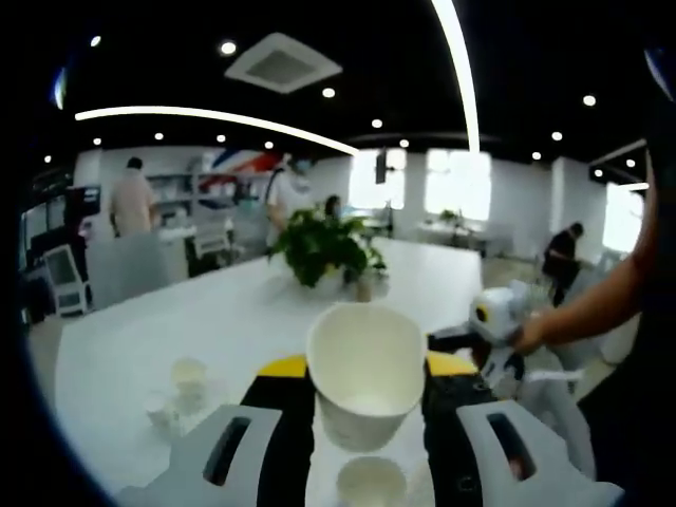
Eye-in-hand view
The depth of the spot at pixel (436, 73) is 2.18 m.
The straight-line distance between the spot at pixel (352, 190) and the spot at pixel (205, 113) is 4.67 m.
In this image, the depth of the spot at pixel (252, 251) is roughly 1.96 m.
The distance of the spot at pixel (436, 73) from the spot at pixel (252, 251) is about 3.24 m.
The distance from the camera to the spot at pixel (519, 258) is 4.47 m.
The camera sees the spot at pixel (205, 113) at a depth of 2.28 m.
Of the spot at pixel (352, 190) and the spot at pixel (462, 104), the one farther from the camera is the spot at pixel (352, 190).
